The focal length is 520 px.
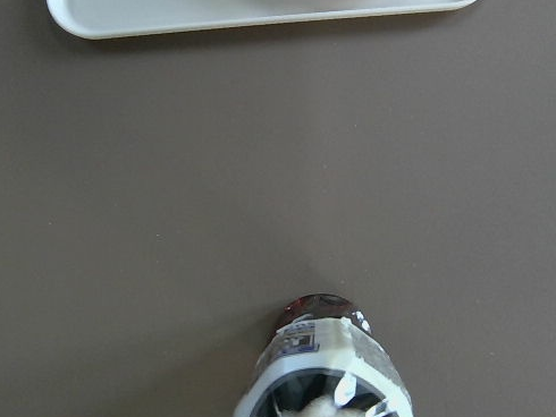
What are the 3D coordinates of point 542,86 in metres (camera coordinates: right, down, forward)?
(0.169, -0.078, 0.337)

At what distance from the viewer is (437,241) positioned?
1.105 ft

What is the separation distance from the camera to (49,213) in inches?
14.03

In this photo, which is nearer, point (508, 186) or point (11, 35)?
point (508, 186)

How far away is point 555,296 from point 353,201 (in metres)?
0.137

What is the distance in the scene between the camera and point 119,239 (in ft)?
1.154

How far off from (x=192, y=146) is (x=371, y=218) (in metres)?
0.128

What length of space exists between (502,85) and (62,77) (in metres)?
0.295

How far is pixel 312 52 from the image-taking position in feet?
1.143

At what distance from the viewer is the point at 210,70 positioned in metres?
0.353

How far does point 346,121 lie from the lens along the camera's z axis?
1.130ft

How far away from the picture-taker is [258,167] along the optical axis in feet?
1.139

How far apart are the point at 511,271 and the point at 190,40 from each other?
0.259m

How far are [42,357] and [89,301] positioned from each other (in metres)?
0.049

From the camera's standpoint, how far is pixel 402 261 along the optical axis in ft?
1.107

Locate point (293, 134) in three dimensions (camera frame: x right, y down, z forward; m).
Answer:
(0.010, -0.049, 0.347)

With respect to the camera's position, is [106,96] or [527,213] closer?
[527,213]

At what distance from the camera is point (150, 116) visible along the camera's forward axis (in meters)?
0.354

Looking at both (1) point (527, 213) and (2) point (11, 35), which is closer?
(1) point (527, 213)

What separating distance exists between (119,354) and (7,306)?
0.085m

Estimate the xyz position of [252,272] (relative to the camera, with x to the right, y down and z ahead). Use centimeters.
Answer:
(-1.7, 4.2, 34.4)
